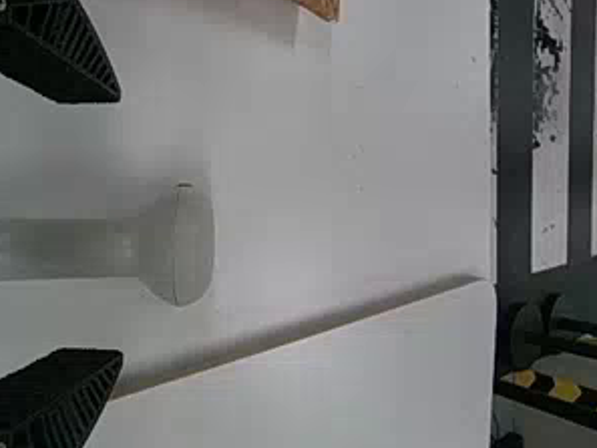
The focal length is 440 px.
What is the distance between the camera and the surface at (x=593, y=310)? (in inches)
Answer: Its depth is about 106.6 inches.
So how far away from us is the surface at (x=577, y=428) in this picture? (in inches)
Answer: Roughly 76.5 inches.
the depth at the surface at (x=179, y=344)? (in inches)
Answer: It's roughly 11.6 inches from the lens.
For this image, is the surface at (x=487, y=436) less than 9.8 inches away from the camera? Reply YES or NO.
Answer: NO.
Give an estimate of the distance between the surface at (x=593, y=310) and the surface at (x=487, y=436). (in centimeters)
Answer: Roughly 269.3 centimeters.
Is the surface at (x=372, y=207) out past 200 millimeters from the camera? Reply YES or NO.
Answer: YES.
